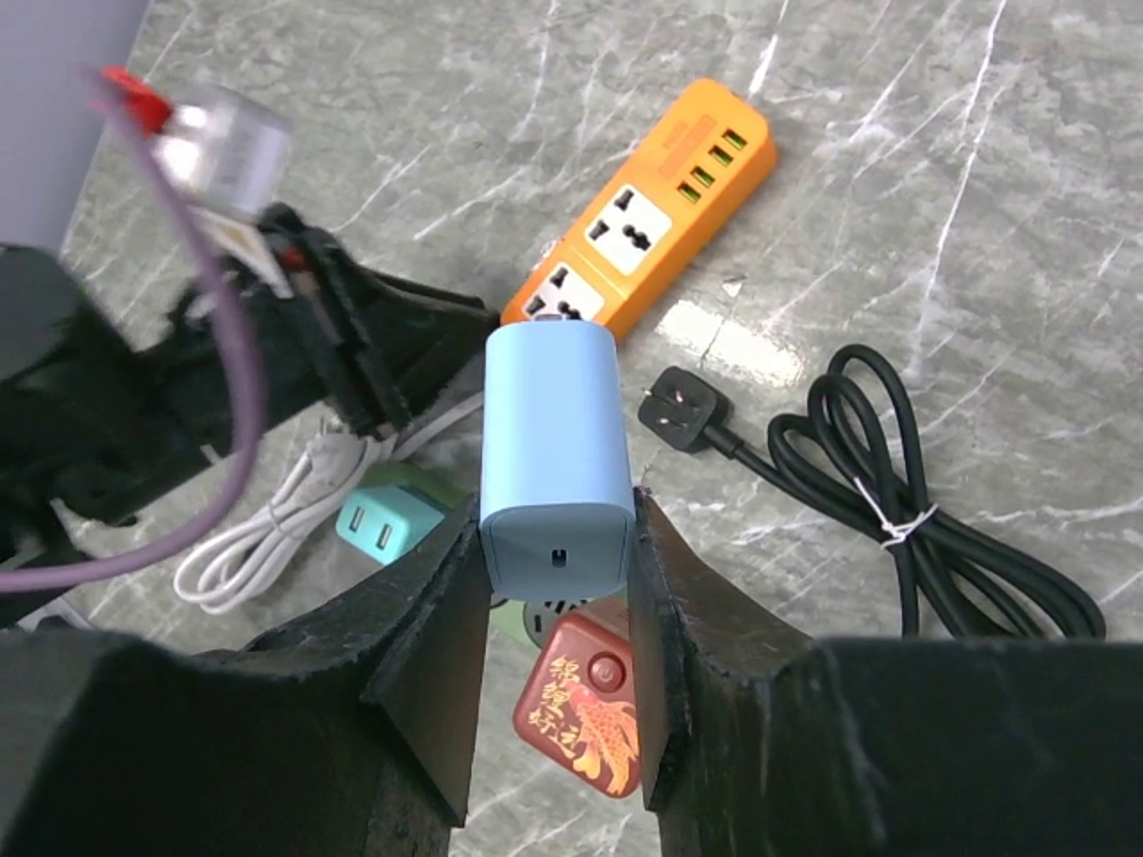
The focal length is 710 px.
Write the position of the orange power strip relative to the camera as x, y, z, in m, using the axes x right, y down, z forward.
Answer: (0.058, -0.128, 0.331)
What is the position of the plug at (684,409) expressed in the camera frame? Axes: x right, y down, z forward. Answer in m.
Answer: (0.048, -0.007, 0.341)
